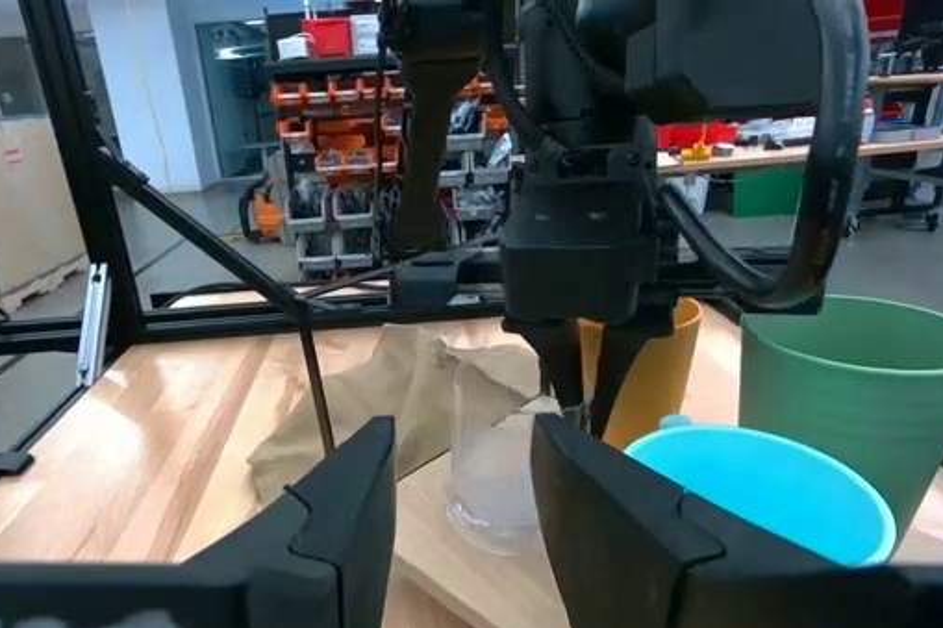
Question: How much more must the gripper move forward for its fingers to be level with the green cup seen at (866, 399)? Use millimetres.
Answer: approx. 98 millimetres

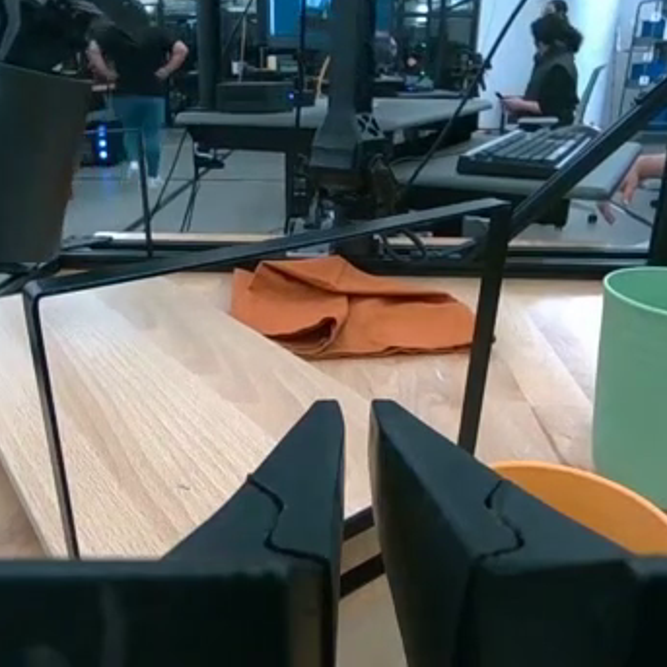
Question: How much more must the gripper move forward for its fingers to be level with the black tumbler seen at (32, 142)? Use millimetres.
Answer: approx. 342 millimetres

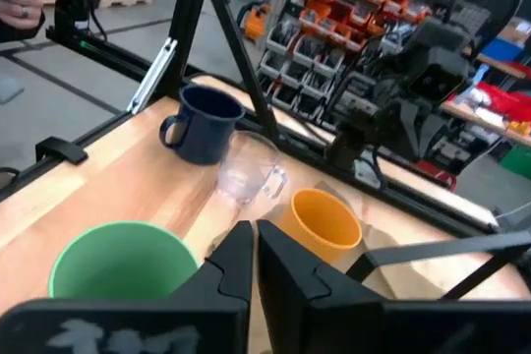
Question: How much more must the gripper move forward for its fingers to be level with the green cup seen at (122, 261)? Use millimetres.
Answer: approx. 94 millimetres

